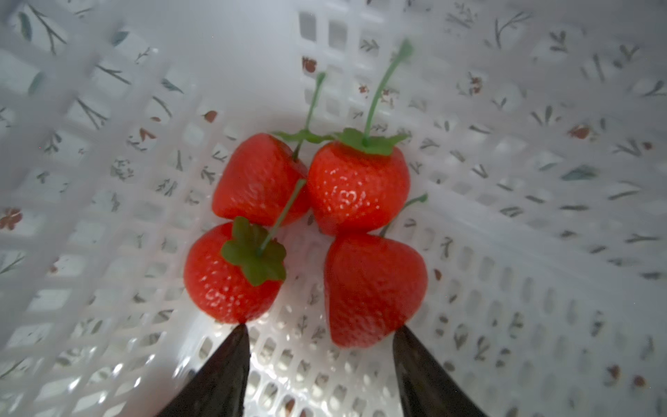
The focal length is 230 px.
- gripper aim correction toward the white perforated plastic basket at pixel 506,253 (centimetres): right by 8.6; up by 1.9
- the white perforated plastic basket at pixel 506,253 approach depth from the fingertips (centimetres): 2.7
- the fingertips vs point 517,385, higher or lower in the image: higher
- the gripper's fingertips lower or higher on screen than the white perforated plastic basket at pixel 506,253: lower
